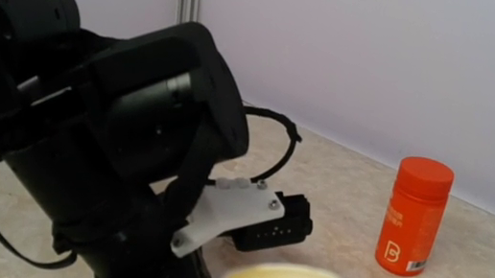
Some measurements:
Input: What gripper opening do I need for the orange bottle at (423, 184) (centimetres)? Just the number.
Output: 4.9
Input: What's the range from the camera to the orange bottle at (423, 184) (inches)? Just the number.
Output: 16.5
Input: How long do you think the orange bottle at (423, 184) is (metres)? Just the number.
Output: 0.116
